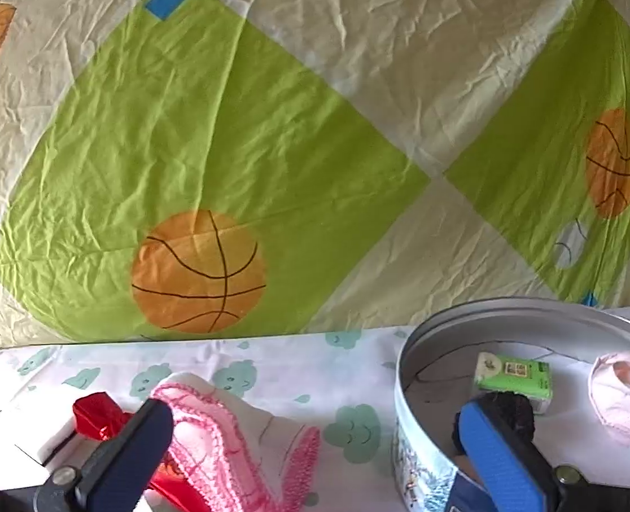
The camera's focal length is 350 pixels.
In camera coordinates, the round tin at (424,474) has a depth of 0.141 m.
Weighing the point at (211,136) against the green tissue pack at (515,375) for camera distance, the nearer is the green tissue pack at (515,375).
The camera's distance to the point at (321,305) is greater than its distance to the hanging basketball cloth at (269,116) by 0.092 m.
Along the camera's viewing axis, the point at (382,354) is 0.333 m out.
